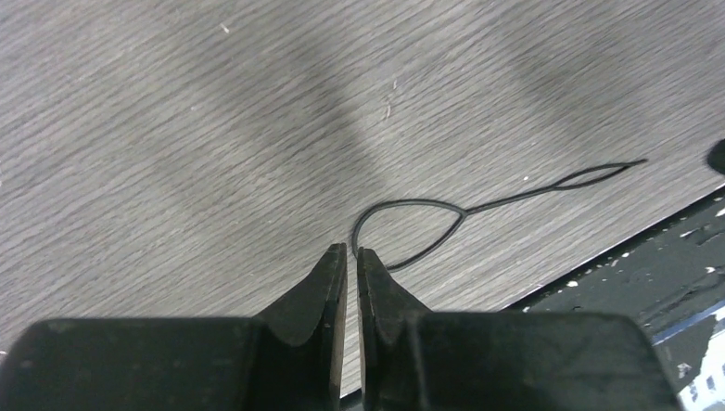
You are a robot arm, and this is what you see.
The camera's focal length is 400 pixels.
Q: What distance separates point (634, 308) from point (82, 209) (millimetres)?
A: 272 mm
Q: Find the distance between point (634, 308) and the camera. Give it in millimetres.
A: 216 mm
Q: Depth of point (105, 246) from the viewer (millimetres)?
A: 166 mm
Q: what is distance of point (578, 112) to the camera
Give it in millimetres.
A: 181 mm
